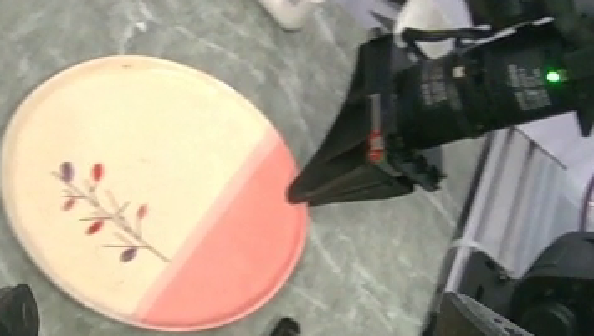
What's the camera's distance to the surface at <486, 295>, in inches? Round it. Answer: That's 24 inches.
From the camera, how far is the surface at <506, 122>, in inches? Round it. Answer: Around 18 inches.
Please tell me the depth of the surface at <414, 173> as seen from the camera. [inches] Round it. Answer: Somewhere near 19 inches.
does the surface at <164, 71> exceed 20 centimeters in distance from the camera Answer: yep
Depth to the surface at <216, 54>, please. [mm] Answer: Somewhere near 603 millimeters.
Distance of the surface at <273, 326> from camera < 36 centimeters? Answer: nope
